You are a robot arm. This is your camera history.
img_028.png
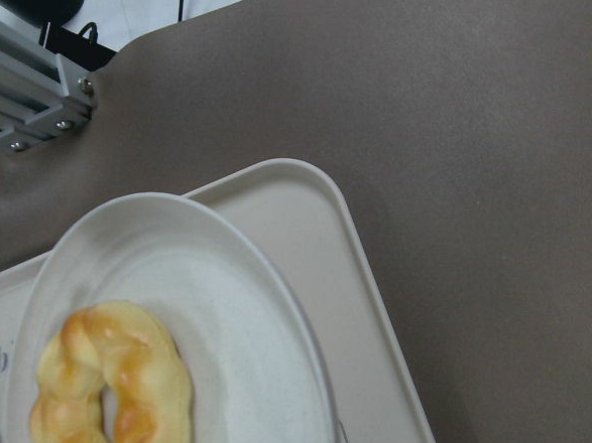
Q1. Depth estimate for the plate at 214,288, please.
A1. 0.212 metres.

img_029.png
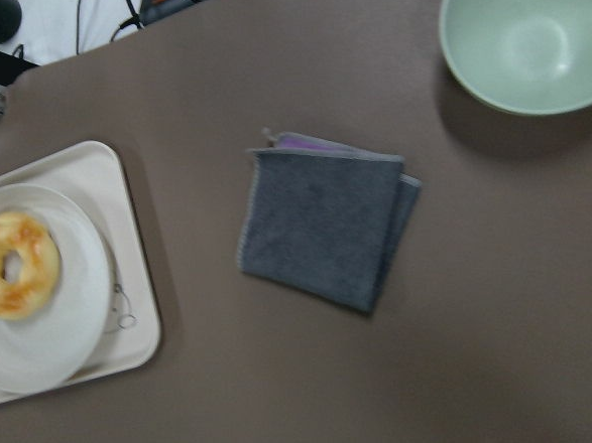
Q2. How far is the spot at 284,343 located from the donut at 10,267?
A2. 0.288 metres.

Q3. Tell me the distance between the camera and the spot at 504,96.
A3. 0.339 metres.

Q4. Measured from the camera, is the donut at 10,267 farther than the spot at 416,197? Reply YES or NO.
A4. YES.

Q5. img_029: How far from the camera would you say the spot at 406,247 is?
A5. 0.375 metres.

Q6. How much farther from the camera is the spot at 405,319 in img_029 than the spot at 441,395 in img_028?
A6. 0.161 metres.

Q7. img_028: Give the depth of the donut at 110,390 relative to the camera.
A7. 0.220 metres.

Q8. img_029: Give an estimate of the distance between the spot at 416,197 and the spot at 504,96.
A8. 0.096 metres.

